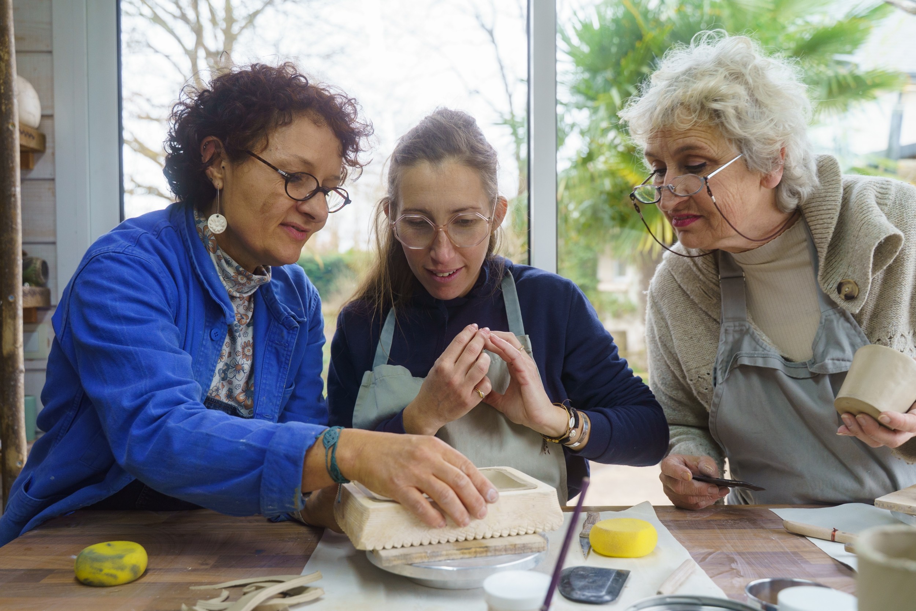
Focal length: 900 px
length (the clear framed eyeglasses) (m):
0.14
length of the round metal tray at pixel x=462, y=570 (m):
0.17
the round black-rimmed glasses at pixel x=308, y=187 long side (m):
0.15
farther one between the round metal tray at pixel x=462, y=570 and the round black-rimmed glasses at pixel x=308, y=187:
round black-rimmed glasses
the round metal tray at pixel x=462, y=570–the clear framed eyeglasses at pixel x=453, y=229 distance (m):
0.52
